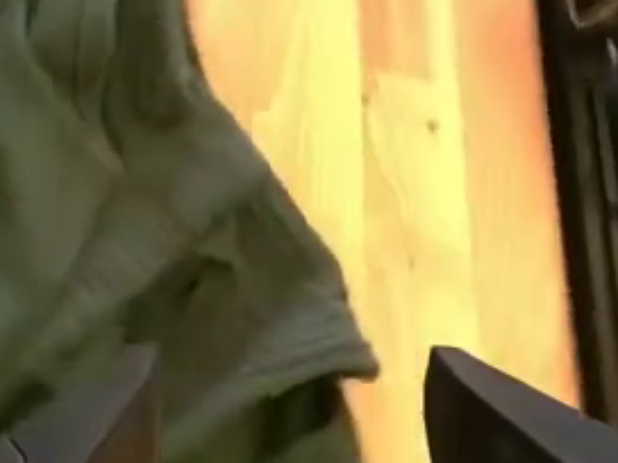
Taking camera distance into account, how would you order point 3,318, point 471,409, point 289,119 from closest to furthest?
point 471,409 → point 3,318 → point 289,119

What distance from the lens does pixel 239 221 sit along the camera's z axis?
0.824 ft

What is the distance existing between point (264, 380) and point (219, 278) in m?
0.039

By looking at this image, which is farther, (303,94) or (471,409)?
(303,94)

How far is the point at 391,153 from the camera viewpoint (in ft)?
1.019

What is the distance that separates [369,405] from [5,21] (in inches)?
7.21

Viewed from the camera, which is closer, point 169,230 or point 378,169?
point 169,230

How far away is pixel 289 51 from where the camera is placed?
0.306 metres

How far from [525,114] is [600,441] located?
0.287 m

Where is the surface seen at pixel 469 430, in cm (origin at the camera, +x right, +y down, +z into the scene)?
(1.9, 2.4, 9.0)

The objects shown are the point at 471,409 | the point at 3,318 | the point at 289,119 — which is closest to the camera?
the point at 471,409

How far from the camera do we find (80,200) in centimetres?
23.1

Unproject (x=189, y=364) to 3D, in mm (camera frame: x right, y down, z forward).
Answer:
(-39, 43, 234)

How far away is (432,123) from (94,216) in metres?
0.158

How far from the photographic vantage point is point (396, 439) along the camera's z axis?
0.895ft

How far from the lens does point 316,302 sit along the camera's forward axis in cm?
25.1

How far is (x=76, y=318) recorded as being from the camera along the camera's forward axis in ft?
0.707

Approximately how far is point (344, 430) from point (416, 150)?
0.402 feet

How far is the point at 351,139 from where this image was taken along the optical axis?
30.4 cm

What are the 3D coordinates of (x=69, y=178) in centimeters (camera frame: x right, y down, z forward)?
(-7.8, -1.7, 23.1)

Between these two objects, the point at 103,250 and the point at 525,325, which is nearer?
the point at 103,250

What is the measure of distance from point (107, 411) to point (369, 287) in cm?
21.3

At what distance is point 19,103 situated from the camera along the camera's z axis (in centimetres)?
22.7
